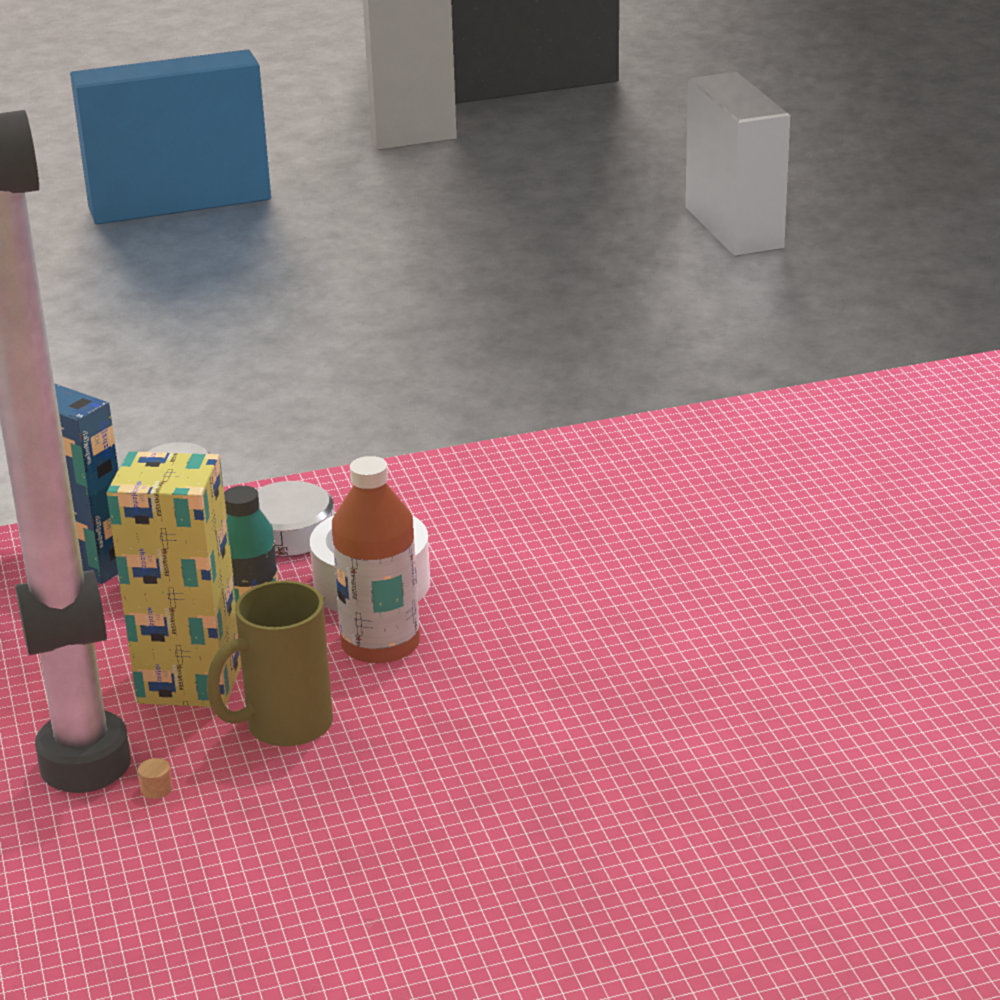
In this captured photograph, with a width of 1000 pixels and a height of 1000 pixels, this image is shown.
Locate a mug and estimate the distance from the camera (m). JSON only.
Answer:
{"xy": [279, 664], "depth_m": 1.628}

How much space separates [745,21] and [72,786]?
3.850 metres

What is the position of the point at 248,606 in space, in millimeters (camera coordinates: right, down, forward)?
(-198, 84, 1661)

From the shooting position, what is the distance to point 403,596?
5.707 feet

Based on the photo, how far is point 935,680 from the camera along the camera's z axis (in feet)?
5.645

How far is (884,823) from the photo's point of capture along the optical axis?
156.8 cm

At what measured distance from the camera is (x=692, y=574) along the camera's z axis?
73.48 inches

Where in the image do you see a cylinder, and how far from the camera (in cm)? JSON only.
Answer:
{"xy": [155, 778], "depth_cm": 160.7}

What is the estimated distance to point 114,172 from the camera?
13.421ft

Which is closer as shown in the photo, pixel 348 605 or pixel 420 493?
pixel 348 605

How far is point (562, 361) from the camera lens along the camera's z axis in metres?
3.578

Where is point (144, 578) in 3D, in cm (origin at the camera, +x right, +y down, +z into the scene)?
(-28.0, 6.2, 165.7)

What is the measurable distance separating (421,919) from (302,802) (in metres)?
0.164

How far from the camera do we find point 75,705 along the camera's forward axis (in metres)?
1.596

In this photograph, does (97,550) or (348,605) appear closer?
(348,605)

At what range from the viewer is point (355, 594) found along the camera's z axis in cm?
173.2

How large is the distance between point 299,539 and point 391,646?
0.189 metres

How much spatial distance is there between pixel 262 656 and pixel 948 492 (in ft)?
2.326

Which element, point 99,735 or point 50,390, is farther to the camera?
point 99,735
